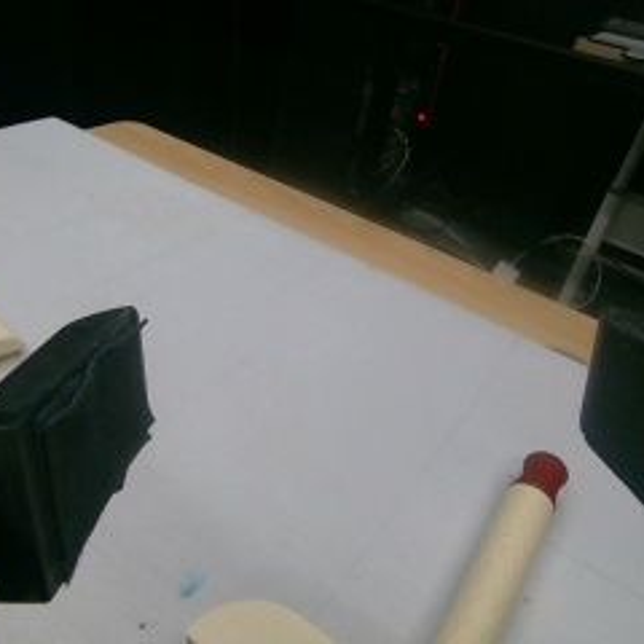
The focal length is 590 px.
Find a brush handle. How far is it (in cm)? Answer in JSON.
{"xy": [535, 489], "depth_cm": 26.5}
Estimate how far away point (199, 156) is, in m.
0.61
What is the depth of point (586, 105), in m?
1.47
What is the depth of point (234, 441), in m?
0.29
